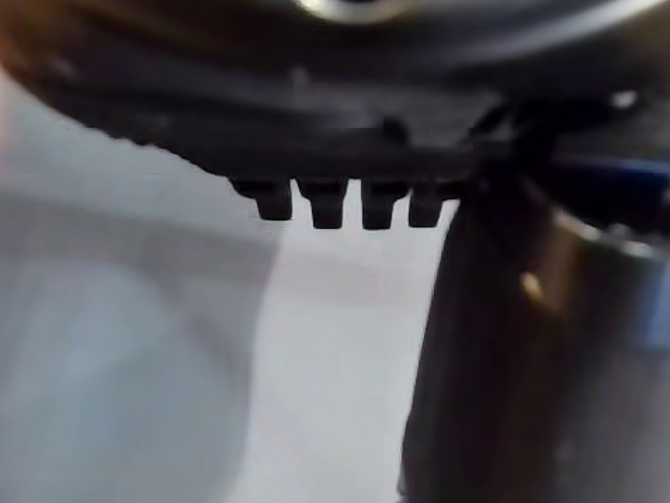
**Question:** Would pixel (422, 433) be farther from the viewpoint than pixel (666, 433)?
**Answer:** Yes

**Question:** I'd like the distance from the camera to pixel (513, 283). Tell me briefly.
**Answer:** 51 mm or so.

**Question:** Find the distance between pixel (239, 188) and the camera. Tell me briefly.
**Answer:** Somewhere near 101 mm.

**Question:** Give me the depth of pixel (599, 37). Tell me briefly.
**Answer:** 42 mm or so.

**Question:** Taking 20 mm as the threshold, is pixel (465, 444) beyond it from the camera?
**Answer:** Yes

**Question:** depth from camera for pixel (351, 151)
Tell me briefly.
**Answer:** 61 mm, roughly.

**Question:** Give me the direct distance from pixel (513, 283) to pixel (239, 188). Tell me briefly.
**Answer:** About 70 mm apart.

